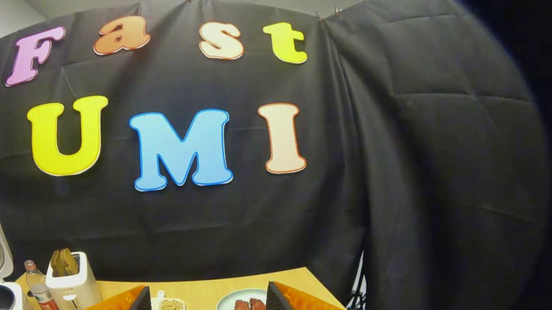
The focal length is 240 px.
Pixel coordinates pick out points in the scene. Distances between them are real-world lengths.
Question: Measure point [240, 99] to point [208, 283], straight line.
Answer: 75.4 cm

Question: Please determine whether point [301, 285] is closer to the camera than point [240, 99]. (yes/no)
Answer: yes

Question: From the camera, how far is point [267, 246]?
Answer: 82.0 cm

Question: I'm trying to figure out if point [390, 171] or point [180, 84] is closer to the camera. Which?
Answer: point [180, 84]

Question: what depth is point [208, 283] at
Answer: 61.5 cm

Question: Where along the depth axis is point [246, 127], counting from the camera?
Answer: 84.9 cm

